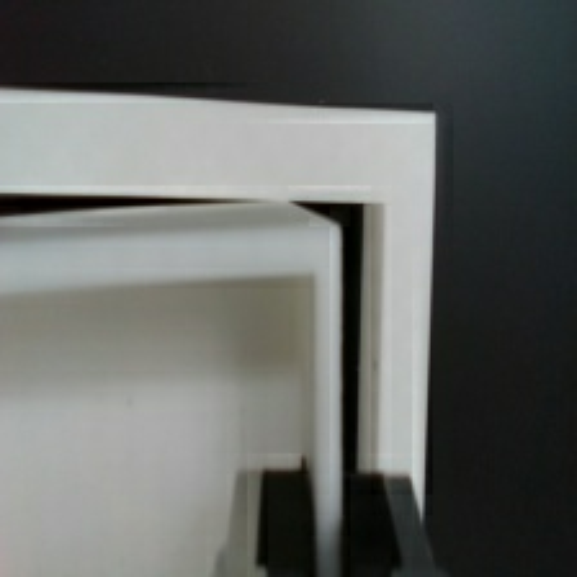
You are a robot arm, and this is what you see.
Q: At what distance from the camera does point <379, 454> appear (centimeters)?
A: 16.4 centimetres
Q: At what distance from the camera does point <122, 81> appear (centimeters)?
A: 17.2 centimetres
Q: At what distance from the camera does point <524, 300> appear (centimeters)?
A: 20.1 centimetres
